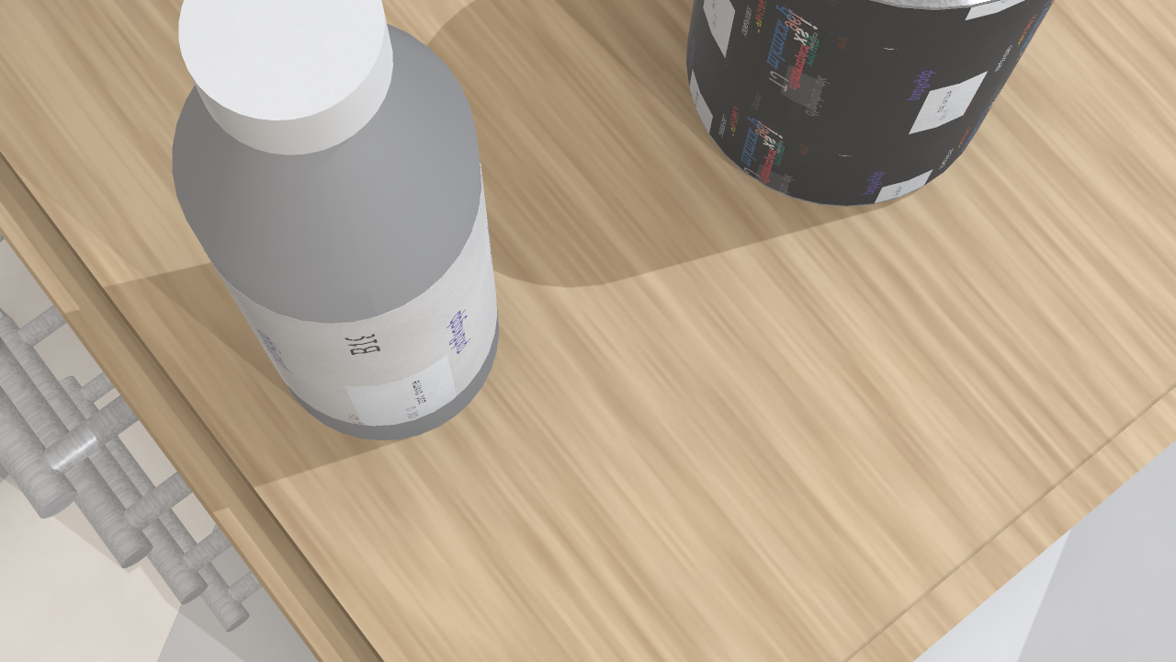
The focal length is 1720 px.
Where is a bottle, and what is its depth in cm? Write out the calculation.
Location: (340, 207)
Opposite edges: (193, 231), (484, 197)
Size in pixels = sqrt((484 - 193)**2 + (231 - 197)**2) = 293 px
Actual size ~ 5.1 cm
Depth = focal length * actual size / size in pixels = 1720 * 5.1 / 293 = 29.9 cm
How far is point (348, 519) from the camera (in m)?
0.39
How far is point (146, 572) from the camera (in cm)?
72.9
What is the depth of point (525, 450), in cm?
39.3
